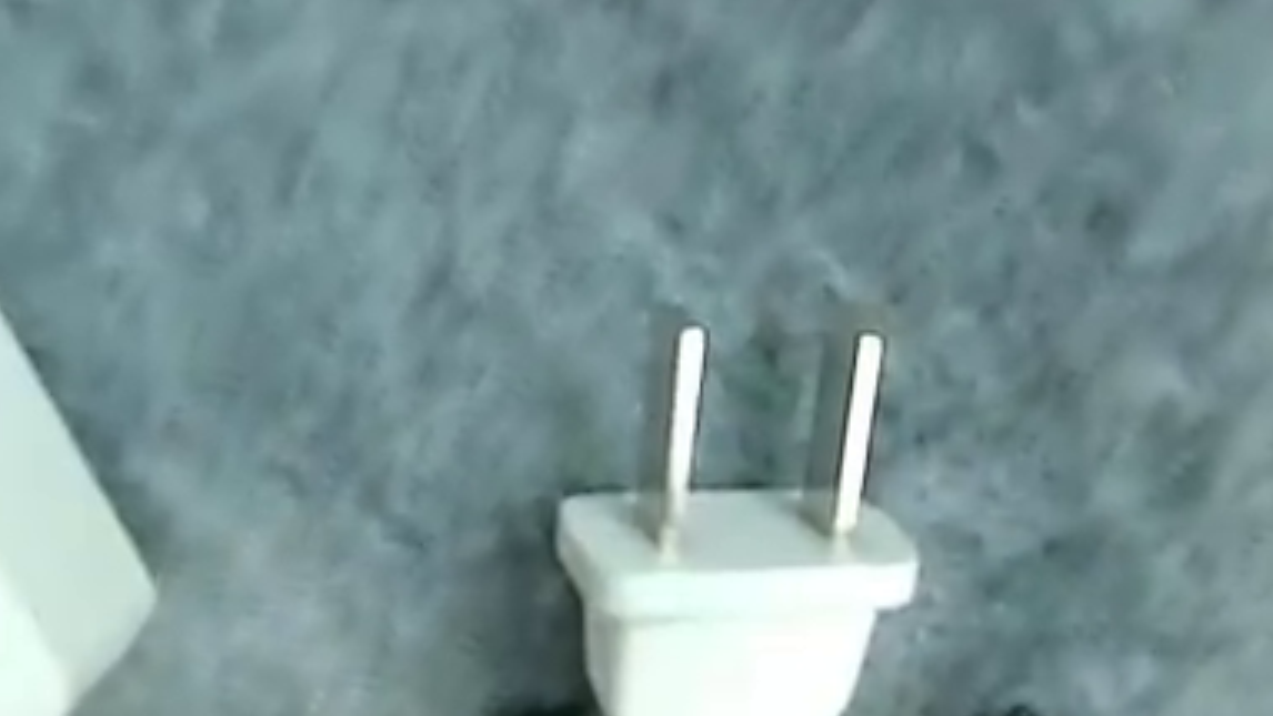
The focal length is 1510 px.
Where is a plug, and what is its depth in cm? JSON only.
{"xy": [731, 604], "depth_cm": 11.8}
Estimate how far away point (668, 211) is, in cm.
12.3
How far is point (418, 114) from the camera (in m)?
0.12
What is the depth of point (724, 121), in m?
0.12
